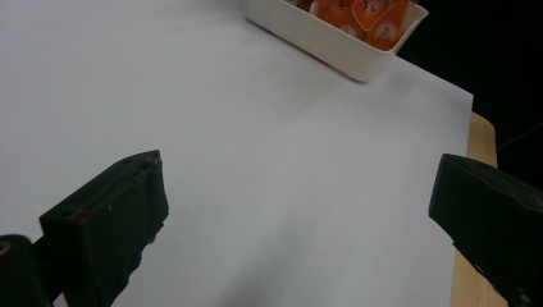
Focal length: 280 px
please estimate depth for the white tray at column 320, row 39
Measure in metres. The camera is 0.361 metres from the white tray at column 320, row 39.
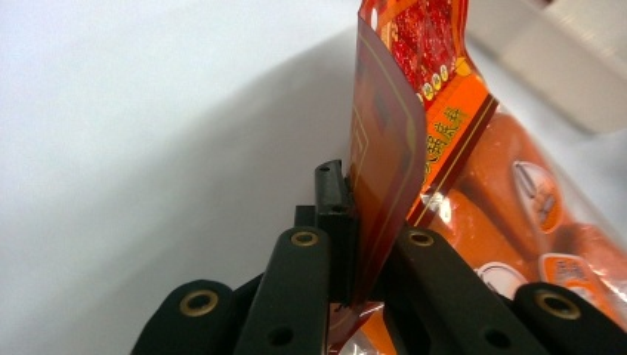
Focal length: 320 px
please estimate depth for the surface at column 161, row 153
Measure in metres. The camera is 0.145 metres from the surface at column 161, row 153.
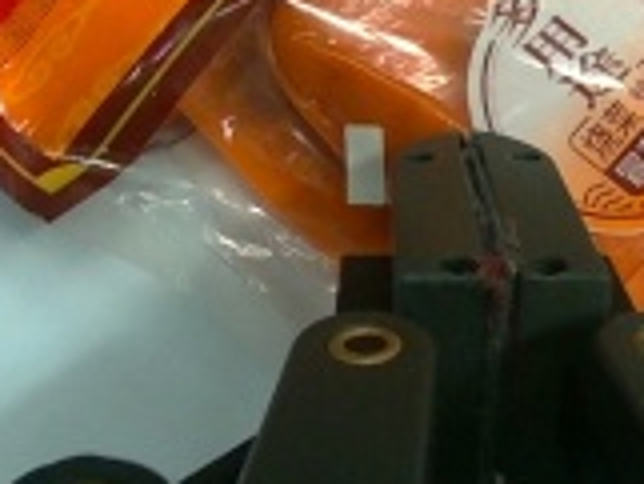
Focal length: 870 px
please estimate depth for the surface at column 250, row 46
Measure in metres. The camera is 0.103 metres from the surface at column 250, row 46.
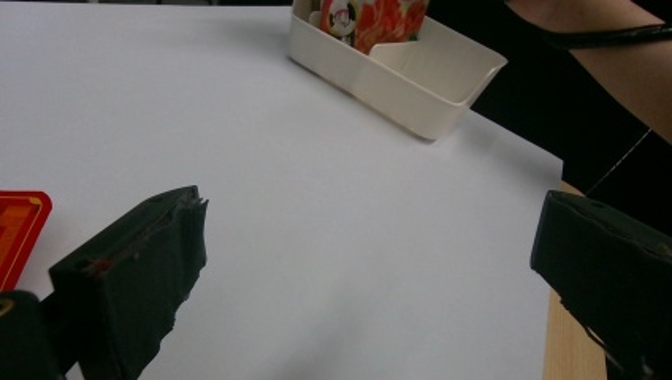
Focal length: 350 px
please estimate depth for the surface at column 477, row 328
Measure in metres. The camera is 0.205 metres from the surface at column 477, row 328.
